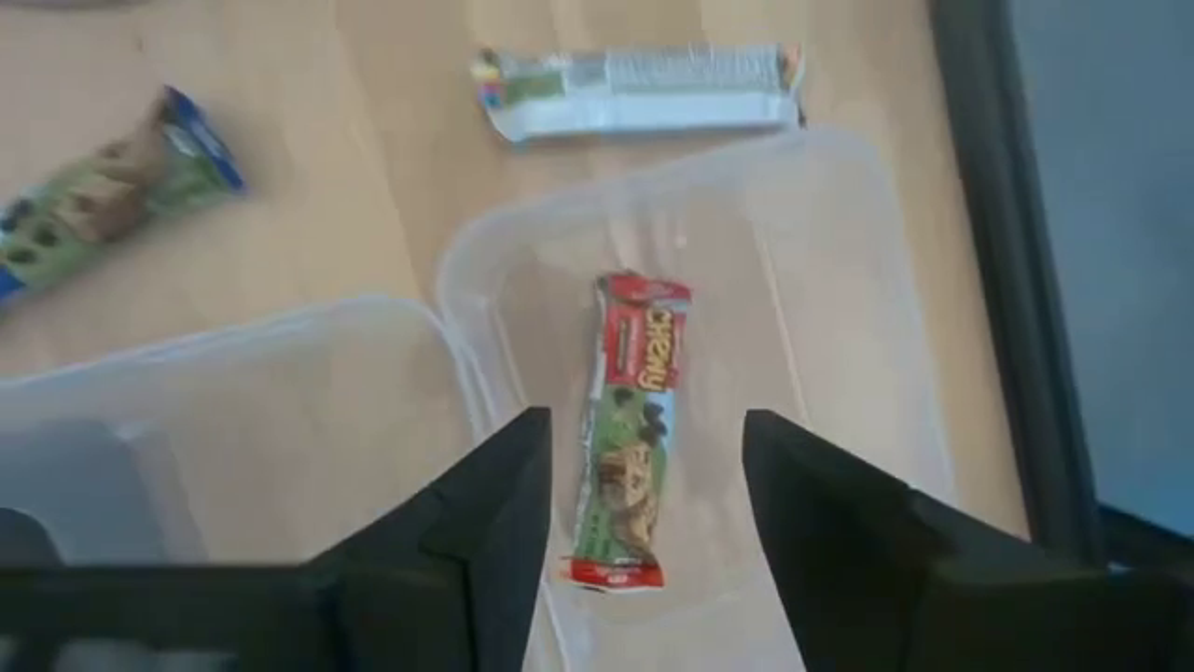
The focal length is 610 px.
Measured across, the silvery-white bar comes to 3 centimeters.
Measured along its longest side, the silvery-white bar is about 13 centimeters.
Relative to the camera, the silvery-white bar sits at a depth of 24 centimeters.
